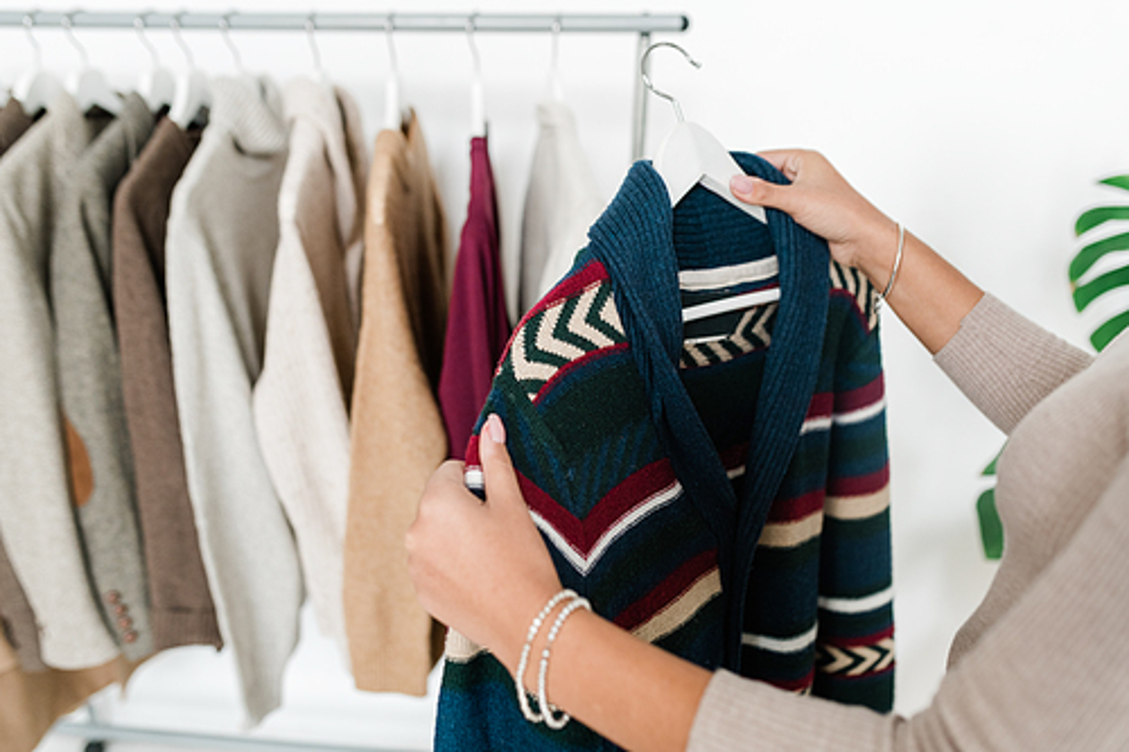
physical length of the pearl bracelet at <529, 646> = 0.071 m
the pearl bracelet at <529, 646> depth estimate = 0.413 m
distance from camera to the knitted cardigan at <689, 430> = 0.488 m
